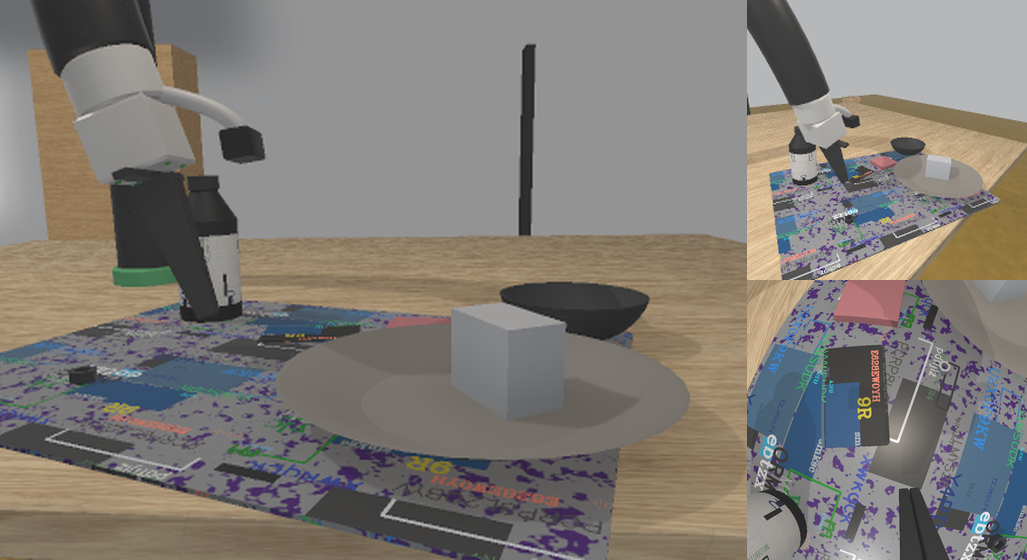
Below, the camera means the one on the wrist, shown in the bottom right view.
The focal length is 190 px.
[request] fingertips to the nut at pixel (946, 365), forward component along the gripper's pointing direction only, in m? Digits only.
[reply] 0.056
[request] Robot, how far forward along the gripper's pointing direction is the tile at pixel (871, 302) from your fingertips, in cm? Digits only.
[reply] 6.8
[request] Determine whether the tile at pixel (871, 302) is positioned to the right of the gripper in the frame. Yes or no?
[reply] no
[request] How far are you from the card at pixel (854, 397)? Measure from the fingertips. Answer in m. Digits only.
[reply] 0.086
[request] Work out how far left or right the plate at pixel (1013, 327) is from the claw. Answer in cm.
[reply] 12.6 to the right
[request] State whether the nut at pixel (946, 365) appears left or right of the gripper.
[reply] right
